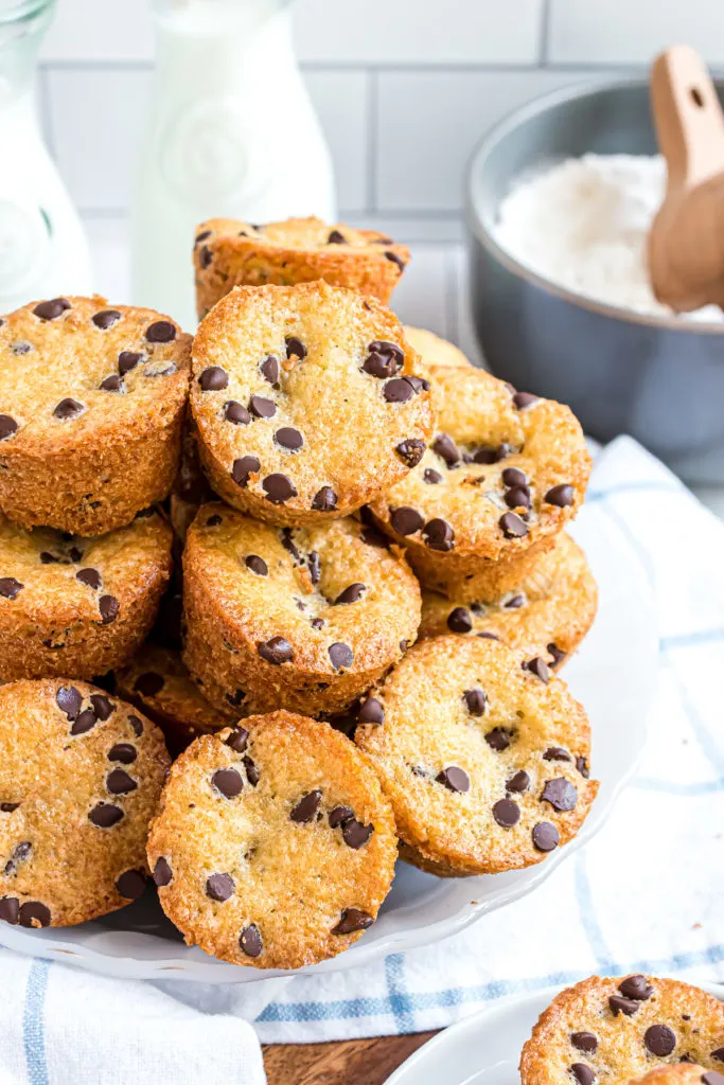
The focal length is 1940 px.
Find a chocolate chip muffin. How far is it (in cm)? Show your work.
Pixel: (272, 842)
Edges: (266, 965), (281, 712)
Span in the image = sqrt((281 - 266)^2 + (965 - 712)^2) = 253 px
True span ≈ 6.7 cm
Depth = focal length * true span / span in the image = 1940 * 6.7 / 253 = 51.4 cm
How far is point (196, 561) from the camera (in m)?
0.534
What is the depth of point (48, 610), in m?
0.524
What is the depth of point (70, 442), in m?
0.516
